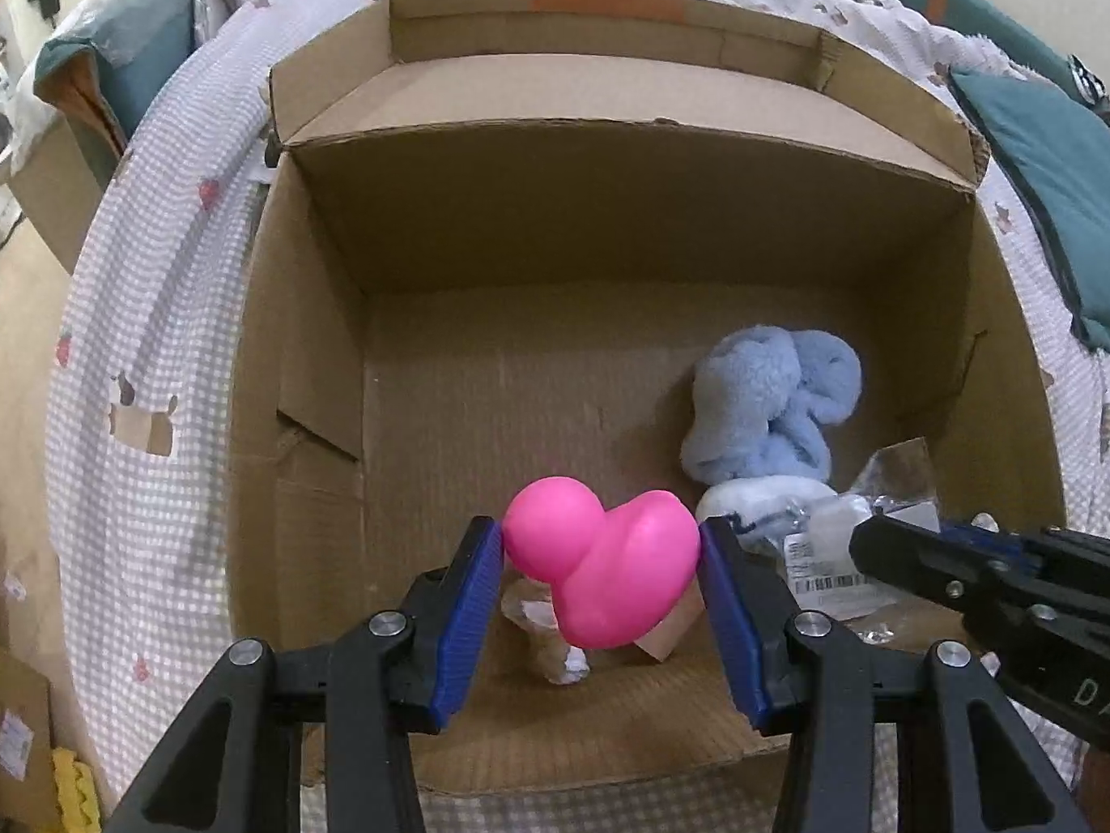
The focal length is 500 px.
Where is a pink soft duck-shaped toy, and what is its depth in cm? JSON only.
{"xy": [620, 567], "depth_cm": 10.0}
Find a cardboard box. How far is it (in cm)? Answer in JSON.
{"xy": [530, 198], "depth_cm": 16.7}
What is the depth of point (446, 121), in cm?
13.0
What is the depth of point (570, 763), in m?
0.097
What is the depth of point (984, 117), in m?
0.466
